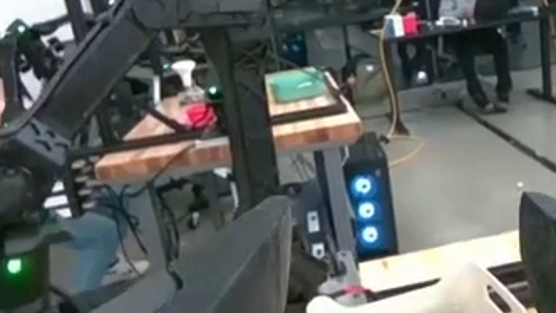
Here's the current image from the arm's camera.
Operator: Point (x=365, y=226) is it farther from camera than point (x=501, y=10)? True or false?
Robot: false
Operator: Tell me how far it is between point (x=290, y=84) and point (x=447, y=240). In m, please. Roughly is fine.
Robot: 1.1 m
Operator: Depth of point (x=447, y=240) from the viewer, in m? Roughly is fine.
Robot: 2.5 m
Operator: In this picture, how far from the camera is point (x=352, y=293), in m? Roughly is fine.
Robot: 0.7 m
